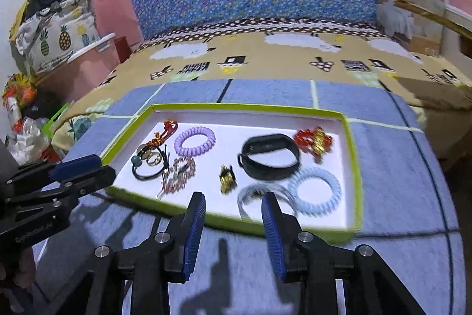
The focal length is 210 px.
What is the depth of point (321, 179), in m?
0.20
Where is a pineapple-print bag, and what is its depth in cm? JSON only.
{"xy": [75, 28], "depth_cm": 67.3}
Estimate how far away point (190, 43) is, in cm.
96.3
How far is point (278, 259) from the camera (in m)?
0.07
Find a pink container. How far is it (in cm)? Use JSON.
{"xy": [88, 67], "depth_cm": 80.1}
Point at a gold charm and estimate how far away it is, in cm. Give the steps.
Position in the image: (227, 176)
Edge pixels: (226, 167), (229, 192)
Span in the image = sqrt((229 - 226)^2 + (192 - 167)^2) = 25 px
True span: about 2.6 cm
Distance = focal length * true span / span in the image = 210 * 2.6 / 25 = 21.8 cm
